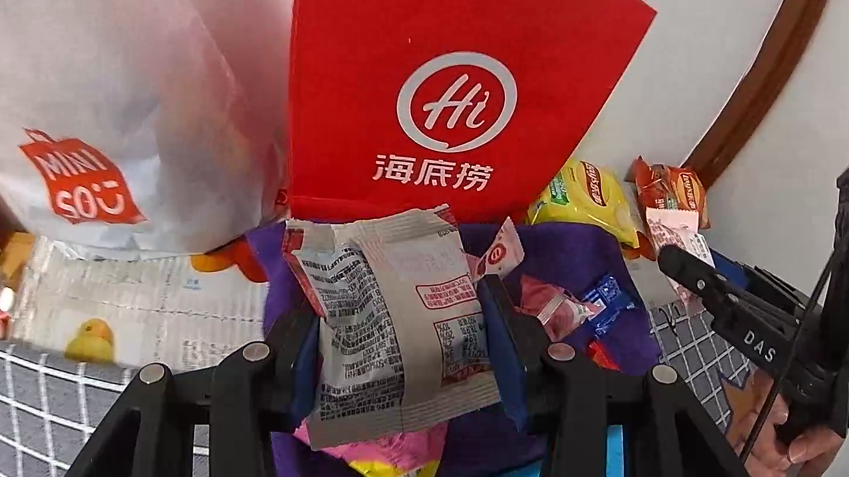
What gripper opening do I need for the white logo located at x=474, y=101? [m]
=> 0.084 m.
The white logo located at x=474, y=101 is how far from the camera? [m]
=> 0.239 m.
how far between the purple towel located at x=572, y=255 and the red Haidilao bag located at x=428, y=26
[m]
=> 0.285 m.
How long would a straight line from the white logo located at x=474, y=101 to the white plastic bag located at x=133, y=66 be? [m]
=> 0.209 m.
